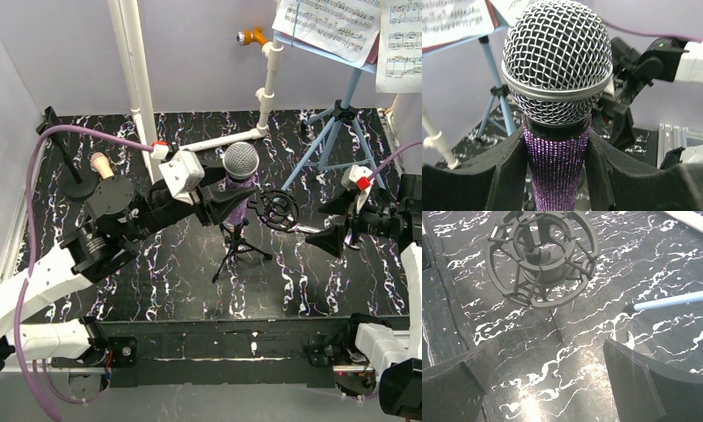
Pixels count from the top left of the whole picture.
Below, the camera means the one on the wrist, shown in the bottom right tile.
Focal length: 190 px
Question: Would a 20 centimeters advance of the TCP along its approach vector fall short of the blue tripod leg at (682, 299)?
A) No B) Yes
Answer: A) No

Question: Q: lateral offset of the blue tripod leg at (682, 299) from the end effector's fingertips.
A) 19.7 centimeters to the left B) 19.7 centimeters to the right
Answer: B) 19.7 centimeters to the right

